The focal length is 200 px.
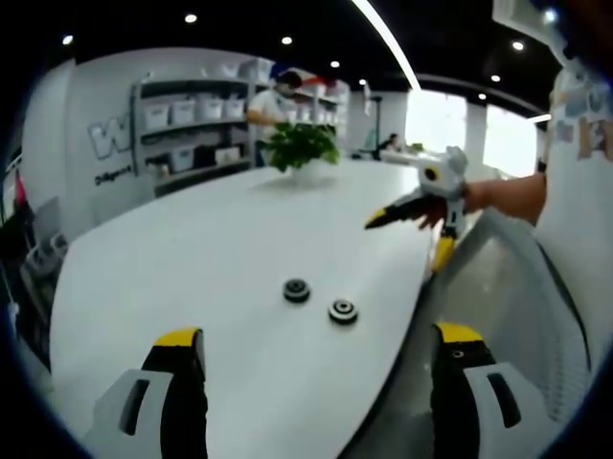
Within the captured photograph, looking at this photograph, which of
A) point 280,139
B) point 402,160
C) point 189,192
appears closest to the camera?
point 280,139

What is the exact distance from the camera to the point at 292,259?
41.5cm

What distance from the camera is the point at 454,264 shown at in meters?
0.285

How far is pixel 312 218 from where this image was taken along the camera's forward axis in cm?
59.9

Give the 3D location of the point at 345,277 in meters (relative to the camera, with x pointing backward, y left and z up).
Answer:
(-0.364, -0.059, -0.078)

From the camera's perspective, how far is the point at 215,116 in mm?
1767

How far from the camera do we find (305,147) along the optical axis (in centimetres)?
81.5

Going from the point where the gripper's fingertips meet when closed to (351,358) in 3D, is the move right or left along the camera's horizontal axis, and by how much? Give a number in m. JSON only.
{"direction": "right", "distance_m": 0.045}

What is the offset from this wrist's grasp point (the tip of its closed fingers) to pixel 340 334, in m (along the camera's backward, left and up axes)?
(-0.142, -0.034, -0.079)

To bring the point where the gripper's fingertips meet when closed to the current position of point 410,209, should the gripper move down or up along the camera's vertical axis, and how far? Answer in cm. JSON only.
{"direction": "up", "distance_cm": 10.2}

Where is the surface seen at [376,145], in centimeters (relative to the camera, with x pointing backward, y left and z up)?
(-194.7, -67.6, 94.9)

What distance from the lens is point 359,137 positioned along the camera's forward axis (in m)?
4.565

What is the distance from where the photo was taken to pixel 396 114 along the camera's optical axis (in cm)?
408.2

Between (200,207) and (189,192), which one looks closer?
(200,207)

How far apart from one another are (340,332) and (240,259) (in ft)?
0.847

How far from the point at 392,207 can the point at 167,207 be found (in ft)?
2.945

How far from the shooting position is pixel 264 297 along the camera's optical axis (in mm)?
318

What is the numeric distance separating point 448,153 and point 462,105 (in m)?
5.177

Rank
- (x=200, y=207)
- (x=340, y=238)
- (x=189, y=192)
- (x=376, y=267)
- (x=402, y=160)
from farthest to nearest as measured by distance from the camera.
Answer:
(x=402, y=160) > (x=189, y=192) > (x=200, y=207) > (x=340, y=238) > (x=376, y=267)

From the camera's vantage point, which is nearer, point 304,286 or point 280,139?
point 304,286

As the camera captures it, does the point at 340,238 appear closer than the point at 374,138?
Yes

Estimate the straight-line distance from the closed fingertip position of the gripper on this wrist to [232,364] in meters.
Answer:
0.176

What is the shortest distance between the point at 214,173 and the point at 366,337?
276.6cm

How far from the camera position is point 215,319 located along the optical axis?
0.268 metres

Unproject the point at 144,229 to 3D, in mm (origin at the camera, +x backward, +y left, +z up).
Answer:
(-547, 608, 22)

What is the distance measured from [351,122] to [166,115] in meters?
4.318

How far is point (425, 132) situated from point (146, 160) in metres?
5.354
